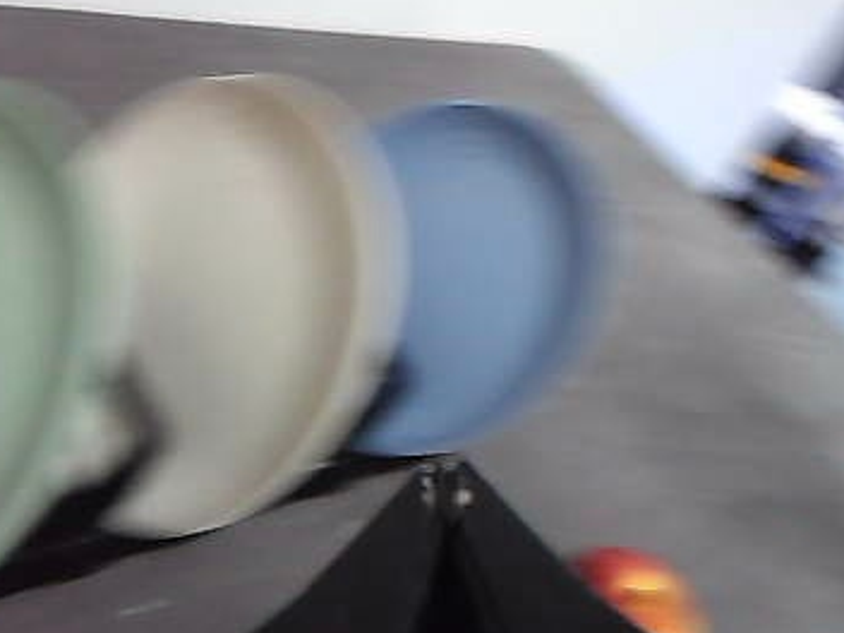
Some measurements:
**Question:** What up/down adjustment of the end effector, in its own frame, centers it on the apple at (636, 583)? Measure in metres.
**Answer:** Down 0.260m

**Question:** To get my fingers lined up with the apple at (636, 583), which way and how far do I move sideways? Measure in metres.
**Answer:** Right 0.095m

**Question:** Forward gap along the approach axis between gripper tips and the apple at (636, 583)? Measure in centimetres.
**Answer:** Around 34.0cm

